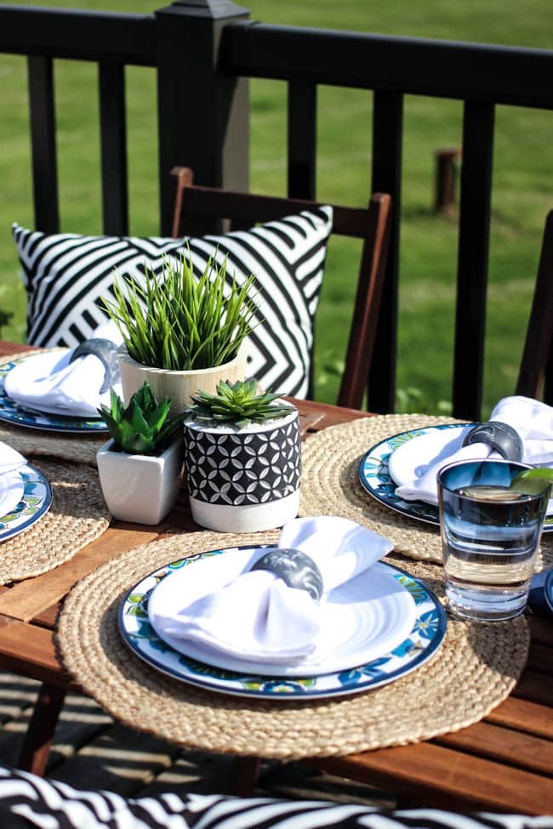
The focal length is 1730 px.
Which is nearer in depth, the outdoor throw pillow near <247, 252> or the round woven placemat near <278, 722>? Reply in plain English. The round woven placemat, it seems.
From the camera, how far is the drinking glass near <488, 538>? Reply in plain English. It's 1.45 metres away.
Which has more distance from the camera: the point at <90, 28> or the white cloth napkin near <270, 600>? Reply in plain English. The point at <90, 28> is deeper.
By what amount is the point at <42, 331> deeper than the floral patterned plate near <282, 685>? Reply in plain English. Roughly 1.07 metres.
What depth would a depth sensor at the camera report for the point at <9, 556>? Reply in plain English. I'd estimate 1.59 metres.
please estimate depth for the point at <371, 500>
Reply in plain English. It's roughly 1.73 metres from the lens.
